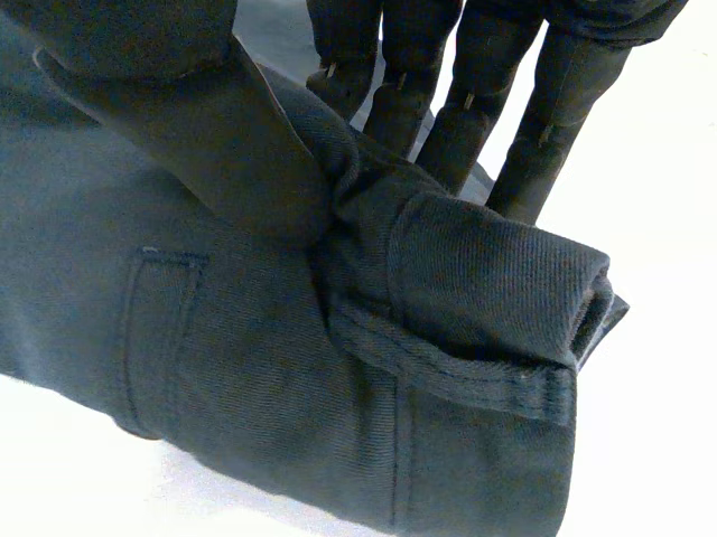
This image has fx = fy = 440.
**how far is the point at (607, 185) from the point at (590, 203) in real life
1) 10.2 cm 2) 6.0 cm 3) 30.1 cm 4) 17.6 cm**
2

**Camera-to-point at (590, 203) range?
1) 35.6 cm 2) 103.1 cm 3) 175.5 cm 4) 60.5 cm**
4

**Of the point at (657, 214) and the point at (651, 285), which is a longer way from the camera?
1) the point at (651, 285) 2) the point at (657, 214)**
2

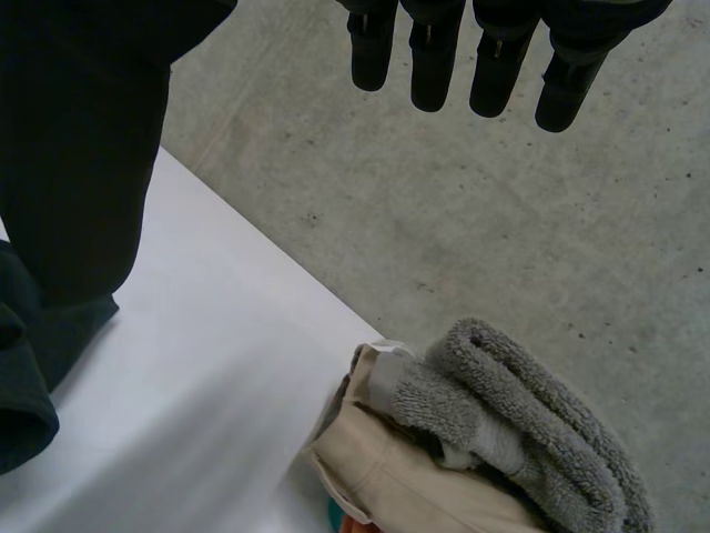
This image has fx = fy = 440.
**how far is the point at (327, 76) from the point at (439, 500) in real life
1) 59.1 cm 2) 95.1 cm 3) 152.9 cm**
1

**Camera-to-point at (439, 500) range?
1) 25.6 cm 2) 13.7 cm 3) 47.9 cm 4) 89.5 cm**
1

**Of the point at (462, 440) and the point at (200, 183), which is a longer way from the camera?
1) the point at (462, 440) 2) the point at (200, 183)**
2

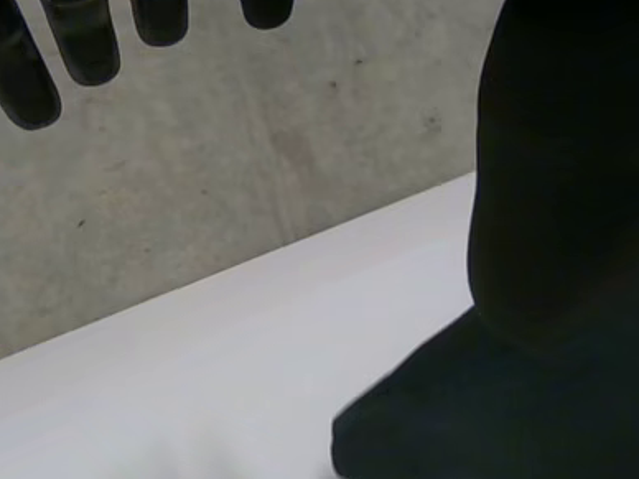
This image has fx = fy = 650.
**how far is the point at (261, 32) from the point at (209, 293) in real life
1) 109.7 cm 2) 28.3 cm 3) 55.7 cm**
2

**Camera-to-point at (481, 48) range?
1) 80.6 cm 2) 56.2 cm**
1

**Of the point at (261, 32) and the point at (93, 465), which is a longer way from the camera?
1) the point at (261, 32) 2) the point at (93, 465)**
1

